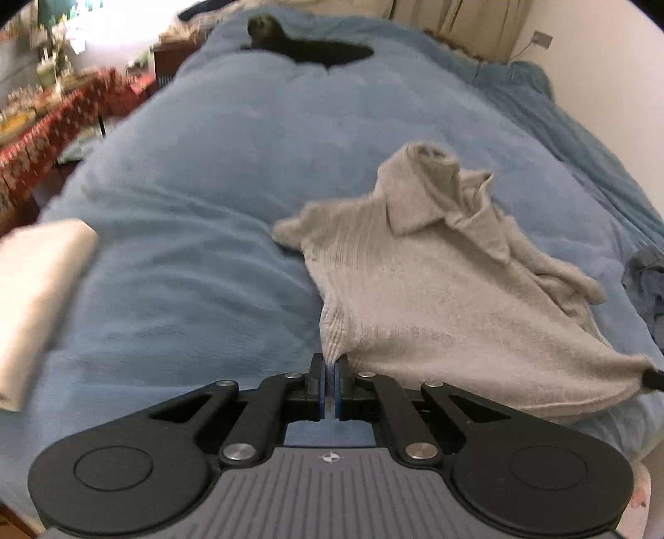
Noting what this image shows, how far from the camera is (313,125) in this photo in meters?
0.532

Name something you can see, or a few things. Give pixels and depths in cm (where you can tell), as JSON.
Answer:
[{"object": "folded cream cloth", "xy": [37, 299]}, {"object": "blue blanket", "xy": [186, 249], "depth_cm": 30.9}, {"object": "small round emblem", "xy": [330, 457], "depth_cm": 7.1}, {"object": "grey sweater", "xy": [436, 290]}, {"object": "red patterned cloth", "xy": [49, 125]}, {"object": "black cat", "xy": [306, 46], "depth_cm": 90.2}]

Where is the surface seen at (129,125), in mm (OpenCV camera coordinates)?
(-419, -345, 472)

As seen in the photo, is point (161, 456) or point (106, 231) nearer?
point (161, 456)

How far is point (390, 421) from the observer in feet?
0.284

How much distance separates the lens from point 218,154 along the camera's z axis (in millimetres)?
431

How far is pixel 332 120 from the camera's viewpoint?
1.824ft

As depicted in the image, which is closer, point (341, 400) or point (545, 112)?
point (341, 400)

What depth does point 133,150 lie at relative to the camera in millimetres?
409

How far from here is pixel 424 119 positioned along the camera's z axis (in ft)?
1.946

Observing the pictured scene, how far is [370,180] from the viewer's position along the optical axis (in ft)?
1.469

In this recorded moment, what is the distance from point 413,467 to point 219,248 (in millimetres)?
312

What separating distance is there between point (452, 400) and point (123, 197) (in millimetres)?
442

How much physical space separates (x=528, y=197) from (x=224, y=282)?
20.64 inches

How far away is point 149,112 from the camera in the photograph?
0.495 metres

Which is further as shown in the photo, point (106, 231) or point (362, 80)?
point (362, 80)

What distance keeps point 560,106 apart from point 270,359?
5.957ft

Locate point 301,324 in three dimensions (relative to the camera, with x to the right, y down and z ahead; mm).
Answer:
(-29, 29, 282)
